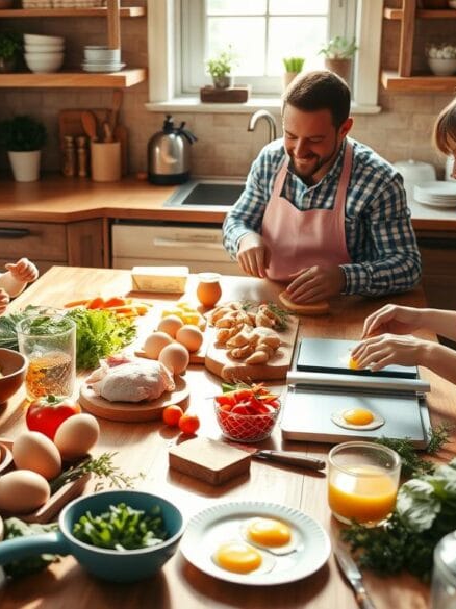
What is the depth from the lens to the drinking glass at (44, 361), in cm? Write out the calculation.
Opposite edges: (46, 312), (46, 398)
Physical size across the line of sight ≈ 16.4 cm
Size in pixels = 398 - 312 = 86 px
Focal length ≈ 880 px
Depth = focal length · physical size / size in pixels = 880 · 16.4 / 86 = 167.8 cm
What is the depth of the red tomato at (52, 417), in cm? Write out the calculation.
Opposite edges: (26, 413), (79, 412)
Physical size across the line of sight ≈ 9.1 cm
Size in pixels = √((79 - 26)² + (413 - 412)²) = 53 px
Depth = focal length · physical size / size in pixels = 880 · 9.1 / 53 = 151.1 cm
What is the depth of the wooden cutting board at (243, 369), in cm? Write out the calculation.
Opposite edges: (204, 358), (299, 331)
Physical size across the line of sight ≈ 20.1 cm
Size in pixels = √((299 - 204)² + (358 - 331)²) = 99 px
Depth = focal length · physical size / size in pixels = 880 · 20.1 / 99 = 178.7 cm
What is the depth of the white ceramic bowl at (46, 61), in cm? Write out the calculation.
Opposite edges: (24, 59), (63, 59)
Physical size across the line of sight ≈ 15.8 cm
Size in pixels = 63 - 24 = 39 px
Depth = focal length · physical size / size in pixels = 880 · 15.8 / 39 = 356.5 cm
